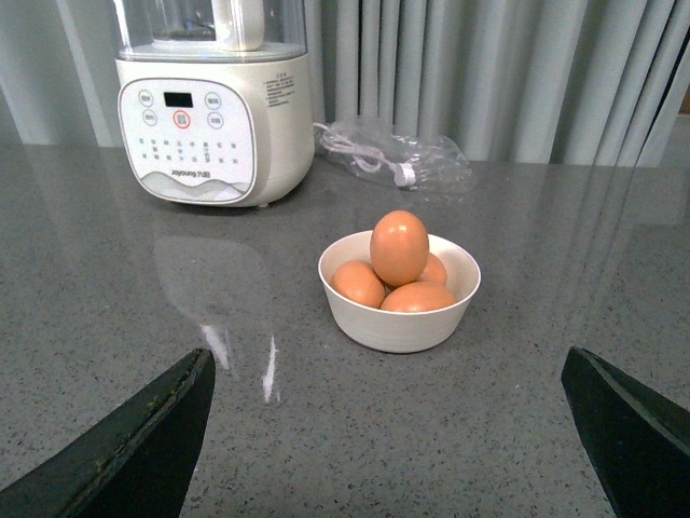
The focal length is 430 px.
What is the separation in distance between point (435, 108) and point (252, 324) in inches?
19.24

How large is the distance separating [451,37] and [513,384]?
1.757 feet

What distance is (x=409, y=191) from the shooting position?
583 millimetres

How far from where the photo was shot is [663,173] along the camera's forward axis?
65.6cm

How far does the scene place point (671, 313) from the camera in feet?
1.143

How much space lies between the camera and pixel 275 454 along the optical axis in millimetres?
234

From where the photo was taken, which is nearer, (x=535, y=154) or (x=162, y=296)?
(x=162, y=296)

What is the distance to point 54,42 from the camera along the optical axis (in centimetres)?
68.9

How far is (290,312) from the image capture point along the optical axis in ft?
1.133

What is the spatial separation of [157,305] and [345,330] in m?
0.160

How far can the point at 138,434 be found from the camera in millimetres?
71

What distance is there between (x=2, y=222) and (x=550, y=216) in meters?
0.642

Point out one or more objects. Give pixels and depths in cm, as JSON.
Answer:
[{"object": "round white bowl", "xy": [399, 329], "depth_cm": 28.1}]

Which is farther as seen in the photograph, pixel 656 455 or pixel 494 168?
pixel 494 168

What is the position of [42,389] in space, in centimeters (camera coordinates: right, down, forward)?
(-19.4, 8.0, 27.2)

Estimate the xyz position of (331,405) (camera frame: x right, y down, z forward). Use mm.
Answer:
(-9, 86, 264)

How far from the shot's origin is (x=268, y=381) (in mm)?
280

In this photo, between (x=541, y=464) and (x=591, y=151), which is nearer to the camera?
(x=541, y=464)
